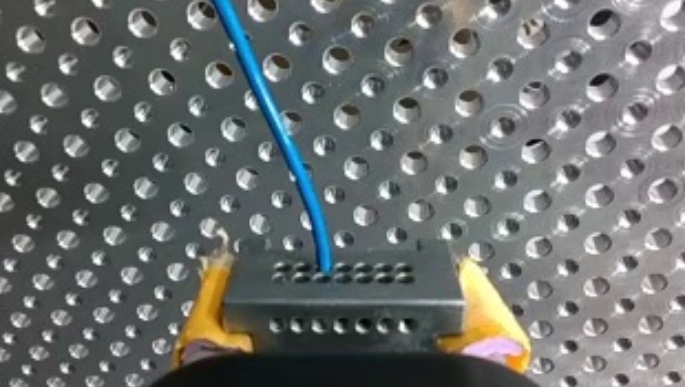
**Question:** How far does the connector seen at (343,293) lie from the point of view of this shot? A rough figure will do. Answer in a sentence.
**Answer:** Seen from the camera, the connector seen at (343,293) lies at a depth of 4 inches.

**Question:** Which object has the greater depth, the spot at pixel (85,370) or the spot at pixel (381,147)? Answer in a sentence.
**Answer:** From the camera's viewpoint, the farther of the spot at pixel (85,370) and the spot at pixel (381,147) is the spot at pixel (85,370).

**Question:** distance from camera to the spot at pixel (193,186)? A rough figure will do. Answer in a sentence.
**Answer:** The camera depth at the spot at pixel (193,186) is 10 inches.

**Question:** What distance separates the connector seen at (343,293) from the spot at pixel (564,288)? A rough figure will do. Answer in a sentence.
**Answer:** The segment joining the connector seen at (343,293) and the spot at pixel (564,288) has a length of 7 inches.

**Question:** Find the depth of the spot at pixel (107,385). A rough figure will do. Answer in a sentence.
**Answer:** The estimated depth of the spot at pixel (107,385) from the camera is 12 inches.

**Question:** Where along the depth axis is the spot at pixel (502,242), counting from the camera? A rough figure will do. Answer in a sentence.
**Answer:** From the look of it, the spot at pixel (502,242) is 10 inches from the camera.

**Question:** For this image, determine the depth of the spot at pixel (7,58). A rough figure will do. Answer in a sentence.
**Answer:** Measured from the camera, the spot at pixel (7,58) is 9 inches away.

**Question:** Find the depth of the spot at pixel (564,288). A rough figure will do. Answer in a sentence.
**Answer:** In this image, the depth of the spot at pixel (564,288) is roughly 10 inches.

